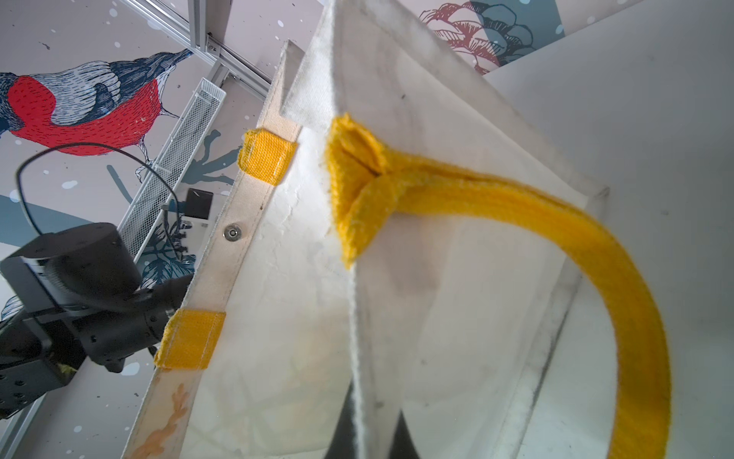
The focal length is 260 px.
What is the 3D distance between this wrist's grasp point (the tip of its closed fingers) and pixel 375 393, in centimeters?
2.4

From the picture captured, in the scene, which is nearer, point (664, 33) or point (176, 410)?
point (176, 410)

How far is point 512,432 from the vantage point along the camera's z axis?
0.200 metres

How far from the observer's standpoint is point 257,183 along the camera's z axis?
0.667 ft

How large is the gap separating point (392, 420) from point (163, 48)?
2.975 feet

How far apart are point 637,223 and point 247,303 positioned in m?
0.313

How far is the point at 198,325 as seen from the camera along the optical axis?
199 millimetres

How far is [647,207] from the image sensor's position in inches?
7.65

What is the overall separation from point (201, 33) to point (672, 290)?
85.4cm

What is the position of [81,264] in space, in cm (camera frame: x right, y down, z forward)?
(-22.7, 2.7, 20.4)

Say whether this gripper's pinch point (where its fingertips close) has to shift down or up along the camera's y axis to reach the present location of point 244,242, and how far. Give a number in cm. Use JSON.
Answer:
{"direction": "up", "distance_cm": 3.9}

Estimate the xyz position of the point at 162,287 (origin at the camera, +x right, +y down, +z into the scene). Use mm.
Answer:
(-201, 55, 252)

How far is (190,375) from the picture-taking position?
196mm

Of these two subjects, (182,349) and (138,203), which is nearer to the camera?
(182,349)

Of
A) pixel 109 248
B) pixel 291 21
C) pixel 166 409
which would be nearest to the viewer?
pixel 166 409

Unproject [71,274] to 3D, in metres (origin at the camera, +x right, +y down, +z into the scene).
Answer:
(-0.233, 0.035, 0.202)

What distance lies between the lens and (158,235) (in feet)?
2.117

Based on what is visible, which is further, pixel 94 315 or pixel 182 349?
pixel 94 315

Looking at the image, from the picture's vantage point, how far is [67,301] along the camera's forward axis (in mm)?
211

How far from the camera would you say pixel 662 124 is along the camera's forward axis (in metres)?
0.208

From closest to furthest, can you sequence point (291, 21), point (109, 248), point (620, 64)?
point (109, 248), point (620, 64), point (291, 21)

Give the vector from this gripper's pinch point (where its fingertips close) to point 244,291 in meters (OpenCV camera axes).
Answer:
(-0.104, -0.001, 0.120)

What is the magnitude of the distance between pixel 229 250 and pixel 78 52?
0.746m

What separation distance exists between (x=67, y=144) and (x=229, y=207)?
2.234 ft

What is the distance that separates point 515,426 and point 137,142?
870 mm

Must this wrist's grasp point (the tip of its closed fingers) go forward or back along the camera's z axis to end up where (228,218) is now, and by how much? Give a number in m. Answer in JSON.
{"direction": "forward", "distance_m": 0.106}

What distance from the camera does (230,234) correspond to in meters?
0.205
